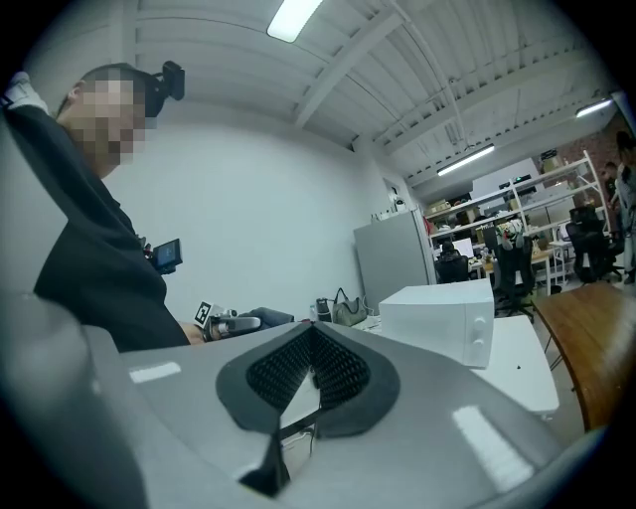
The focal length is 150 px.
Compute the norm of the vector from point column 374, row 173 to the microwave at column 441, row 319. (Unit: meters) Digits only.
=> 1.78
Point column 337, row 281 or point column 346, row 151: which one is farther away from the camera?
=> point column 346, row 151
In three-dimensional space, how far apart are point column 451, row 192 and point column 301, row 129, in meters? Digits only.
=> 4.01
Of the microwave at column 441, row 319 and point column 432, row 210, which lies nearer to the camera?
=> microwave at column 441, row 319
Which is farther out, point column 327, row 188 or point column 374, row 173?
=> point column 374, row 173
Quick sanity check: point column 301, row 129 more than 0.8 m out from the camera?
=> Yes.
